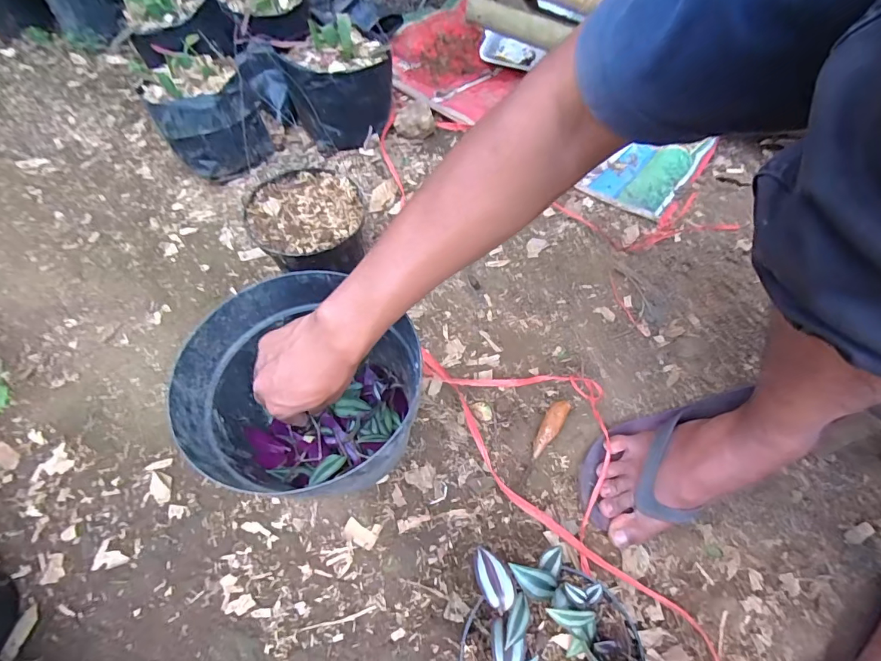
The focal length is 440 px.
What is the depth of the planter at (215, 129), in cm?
70.9
